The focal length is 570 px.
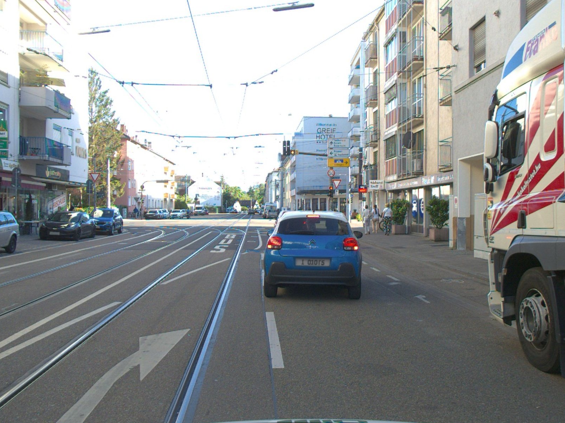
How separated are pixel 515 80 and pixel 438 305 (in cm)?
416

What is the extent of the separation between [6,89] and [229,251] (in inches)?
678

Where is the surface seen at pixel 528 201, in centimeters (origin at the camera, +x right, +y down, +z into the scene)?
(247, -10, 567)

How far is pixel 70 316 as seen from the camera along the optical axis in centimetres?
807

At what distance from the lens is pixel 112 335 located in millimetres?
6865

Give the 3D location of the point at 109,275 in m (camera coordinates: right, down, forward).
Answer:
(-3.88, 1.37, 12.85)

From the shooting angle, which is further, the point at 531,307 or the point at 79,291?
the point at 79,291

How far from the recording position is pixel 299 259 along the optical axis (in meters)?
9.27

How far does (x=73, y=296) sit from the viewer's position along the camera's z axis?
32.3ft

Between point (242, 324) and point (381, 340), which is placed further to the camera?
point (242, 324)

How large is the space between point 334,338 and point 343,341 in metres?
0.17

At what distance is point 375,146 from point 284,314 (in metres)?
33.4

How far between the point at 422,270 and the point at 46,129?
28.4 meters

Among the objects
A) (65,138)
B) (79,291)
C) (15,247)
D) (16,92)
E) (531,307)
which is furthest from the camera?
(65,138)

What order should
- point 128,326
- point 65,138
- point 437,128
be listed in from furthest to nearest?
point 65,138 → point 437,128 → point 128,326

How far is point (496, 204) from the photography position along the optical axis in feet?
21.8

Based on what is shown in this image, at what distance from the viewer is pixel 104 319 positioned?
25.8 ft

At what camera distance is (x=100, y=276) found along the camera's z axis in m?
12.8

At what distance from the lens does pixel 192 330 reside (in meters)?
7.07

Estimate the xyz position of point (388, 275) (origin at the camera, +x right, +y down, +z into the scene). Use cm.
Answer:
(250, 145, 1343)

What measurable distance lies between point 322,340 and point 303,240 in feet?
8.99

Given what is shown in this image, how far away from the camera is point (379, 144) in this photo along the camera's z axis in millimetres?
39267

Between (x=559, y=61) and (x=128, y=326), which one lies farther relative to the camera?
(x=128, y=326)
